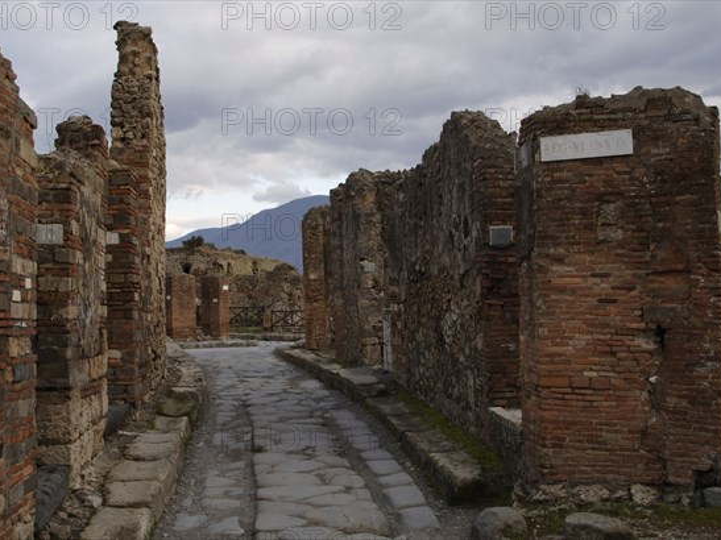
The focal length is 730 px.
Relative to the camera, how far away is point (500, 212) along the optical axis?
285 inches

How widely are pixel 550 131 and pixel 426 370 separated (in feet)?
15.4

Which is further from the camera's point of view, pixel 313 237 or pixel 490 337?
pixel 313 237

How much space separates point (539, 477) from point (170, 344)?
15520 mm

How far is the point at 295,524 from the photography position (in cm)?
569

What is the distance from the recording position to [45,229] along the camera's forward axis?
19.6 feet

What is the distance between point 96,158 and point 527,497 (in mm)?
5405

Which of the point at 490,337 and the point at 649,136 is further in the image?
the point at 490,337

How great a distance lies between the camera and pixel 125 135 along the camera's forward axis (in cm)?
1028

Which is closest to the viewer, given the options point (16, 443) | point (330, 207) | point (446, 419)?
point (16, 443)

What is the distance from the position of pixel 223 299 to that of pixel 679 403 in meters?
22.4

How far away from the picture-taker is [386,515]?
6.07m

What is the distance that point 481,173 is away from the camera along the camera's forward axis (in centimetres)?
729

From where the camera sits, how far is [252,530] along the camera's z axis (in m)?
5.63

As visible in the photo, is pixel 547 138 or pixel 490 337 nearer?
pixel 547 138

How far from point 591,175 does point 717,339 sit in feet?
5.10

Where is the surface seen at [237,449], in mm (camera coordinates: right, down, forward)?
(-1408, 2067, 8349)

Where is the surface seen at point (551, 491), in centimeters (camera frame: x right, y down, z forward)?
(147, 171, 564)

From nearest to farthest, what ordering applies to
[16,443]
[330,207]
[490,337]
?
[16,443], [490,337], [330,207]

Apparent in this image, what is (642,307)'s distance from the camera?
5651mm

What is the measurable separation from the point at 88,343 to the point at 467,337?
3837 millimetres

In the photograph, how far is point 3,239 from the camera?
14.3 ft

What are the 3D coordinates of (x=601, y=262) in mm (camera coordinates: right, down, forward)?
(1889, -57, 5729)
